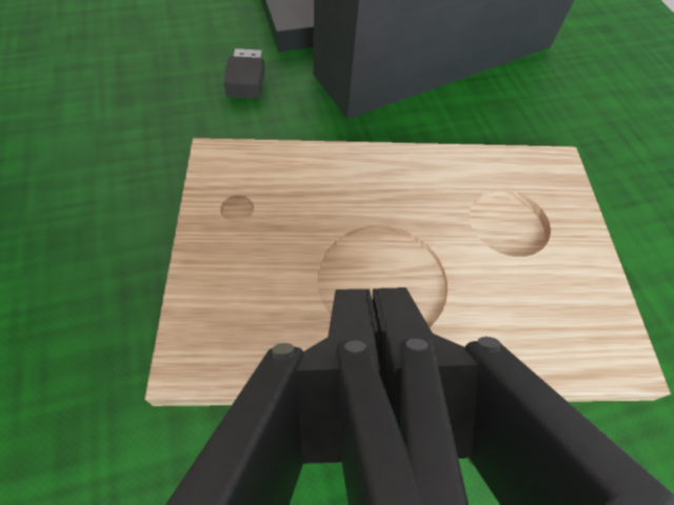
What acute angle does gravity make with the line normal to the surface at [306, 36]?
90 degrees
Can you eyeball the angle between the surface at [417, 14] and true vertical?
0 degrees
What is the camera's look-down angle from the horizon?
59 degrees
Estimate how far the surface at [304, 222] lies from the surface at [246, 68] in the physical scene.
99 millimeters
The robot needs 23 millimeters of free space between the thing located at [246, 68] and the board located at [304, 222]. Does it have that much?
yep
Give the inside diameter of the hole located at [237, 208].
14 millimeters
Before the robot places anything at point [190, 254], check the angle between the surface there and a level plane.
0 degrees
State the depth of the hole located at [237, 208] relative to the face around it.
4 millimeters
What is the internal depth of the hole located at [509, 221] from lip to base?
5 millimeters
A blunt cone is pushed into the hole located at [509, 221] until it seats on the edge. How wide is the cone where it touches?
34 millimeters
